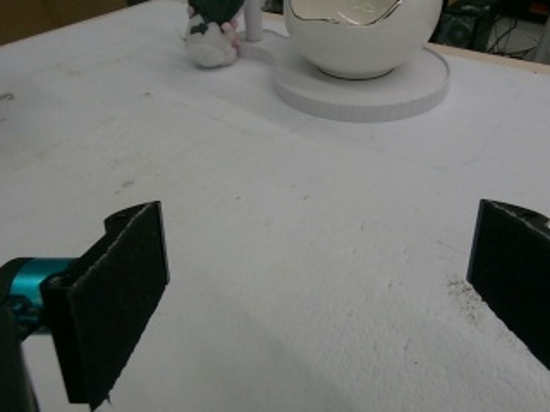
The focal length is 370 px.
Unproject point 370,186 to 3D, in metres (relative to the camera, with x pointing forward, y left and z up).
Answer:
(0.246, -0.063, 0.013)

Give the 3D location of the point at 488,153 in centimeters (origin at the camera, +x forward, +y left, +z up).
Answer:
(26.3, -15.2, 3.7)

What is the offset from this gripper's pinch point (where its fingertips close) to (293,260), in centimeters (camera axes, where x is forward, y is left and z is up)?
(9.3, 0.0, -2.3)

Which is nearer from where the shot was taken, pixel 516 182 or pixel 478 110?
pixel 516 182

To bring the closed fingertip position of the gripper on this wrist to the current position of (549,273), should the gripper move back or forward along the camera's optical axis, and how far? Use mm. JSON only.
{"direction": "back", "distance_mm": 38}

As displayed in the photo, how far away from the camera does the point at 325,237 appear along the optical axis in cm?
21.5

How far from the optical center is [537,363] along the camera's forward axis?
15.5 cm

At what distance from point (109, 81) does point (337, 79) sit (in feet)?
0.802

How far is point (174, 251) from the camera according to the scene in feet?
0.704

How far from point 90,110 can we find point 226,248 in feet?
0.759

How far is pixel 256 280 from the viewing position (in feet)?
0.643

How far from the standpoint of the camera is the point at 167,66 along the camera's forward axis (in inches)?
16.67

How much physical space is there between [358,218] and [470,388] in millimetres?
104

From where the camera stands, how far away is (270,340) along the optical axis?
171mm

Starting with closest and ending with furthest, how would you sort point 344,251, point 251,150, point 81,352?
point 81,352 < point 344,251 < point 251,150

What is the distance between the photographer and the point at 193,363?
165 millimetres

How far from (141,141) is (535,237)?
28.6 cm

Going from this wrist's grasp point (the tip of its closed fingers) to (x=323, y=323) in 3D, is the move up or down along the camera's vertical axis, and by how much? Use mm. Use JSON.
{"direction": "down", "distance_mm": 49}

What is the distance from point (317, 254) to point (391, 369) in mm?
70

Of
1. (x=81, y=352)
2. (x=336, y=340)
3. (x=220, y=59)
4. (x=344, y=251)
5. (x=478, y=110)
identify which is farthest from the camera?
(x=220, y=59)

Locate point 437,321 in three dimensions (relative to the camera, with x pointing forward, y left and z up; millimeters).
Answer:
(172, -75, -54)

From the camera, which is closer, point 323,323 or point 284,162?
point 323,323

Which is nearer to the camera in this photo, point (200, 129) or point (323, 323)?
point (323, 323)

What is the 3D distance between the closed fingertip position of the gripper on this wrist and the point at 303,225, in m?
0.111

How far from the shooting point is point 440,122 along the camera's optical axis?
0.297m

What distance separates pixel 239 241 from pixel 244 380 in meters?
0.080

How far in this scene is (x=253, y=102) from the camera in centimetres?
34.5
